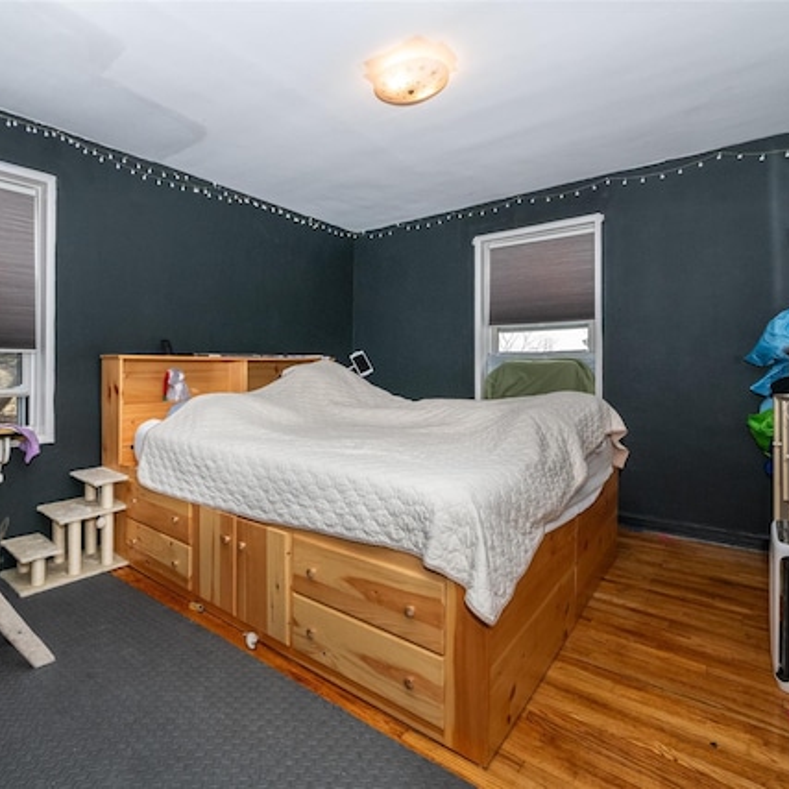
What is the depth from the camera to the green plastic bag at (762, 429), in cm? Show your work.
Edge pixels: (766, 407), (766, 456)
Real size across the view ≈ 26.0 cm
Size in the image = 456 − 407 = 49 px
Focal length ≈ 490 px
Depth = focal length × real size ÷ size in the image = 490 × 26.0 ÷ 49 = 260.0 cm
